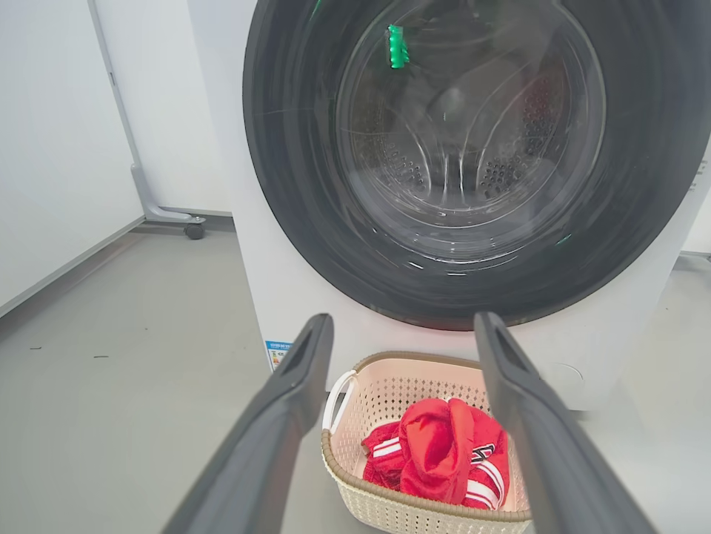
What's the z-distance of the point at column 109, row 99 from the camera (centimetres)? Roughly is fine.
Its depth is about 90 centimetres.
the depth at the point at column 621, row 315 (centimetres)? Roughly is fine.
I'd say 41 centimetres.
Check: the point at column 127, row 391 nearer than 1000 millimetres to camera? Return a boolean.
True
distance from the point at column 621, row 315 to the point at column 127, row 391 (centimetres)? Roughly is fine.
I get 73 centimetres.
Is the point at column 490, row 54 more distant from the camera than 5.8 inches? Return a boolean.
True
